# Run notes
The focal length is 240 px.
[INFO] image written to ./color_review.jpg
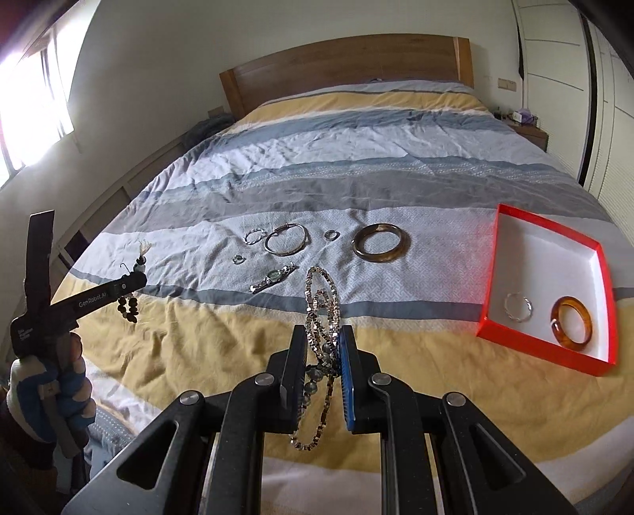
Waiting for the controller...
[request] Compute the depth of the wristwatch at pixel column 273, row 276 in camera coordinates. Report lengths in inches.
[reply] 13.3
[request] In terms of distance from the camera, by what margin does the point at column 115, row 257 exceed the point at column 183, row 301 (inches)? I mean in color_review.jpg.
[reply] 6.4
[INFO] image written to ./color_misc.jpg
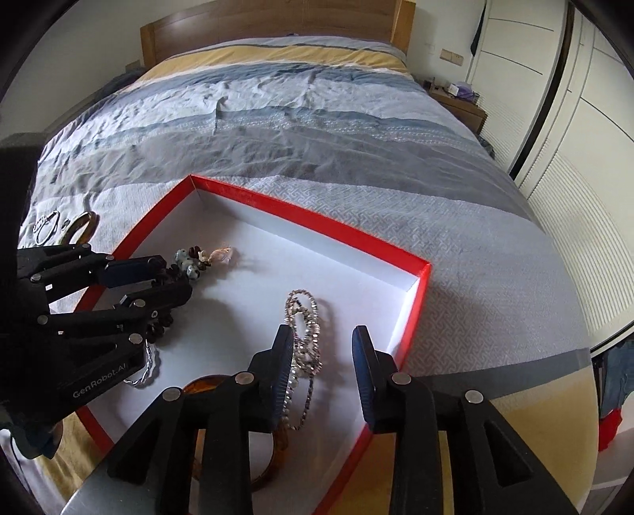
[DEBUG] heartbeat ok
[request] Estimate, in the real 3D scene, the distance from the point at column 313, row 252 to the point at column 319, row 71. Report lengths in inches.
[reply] 32.3
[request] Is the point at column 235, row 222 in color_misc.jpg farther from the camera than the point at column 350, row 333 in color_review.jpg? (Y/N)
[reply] Y.
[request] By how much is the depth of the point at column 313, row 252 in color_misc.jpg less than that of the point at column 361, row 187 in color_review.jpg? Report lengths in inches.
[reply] 11.0
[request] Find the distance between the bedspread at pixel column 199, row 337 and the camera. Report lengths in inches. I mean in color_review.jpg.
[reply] 11.0
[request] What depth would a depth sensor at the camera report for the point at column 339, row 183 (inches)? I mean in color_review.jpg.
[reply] 19.3
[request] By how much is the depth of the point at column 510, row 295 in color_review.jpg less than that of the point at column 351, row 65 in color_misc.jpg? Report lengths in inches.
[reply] 21.4
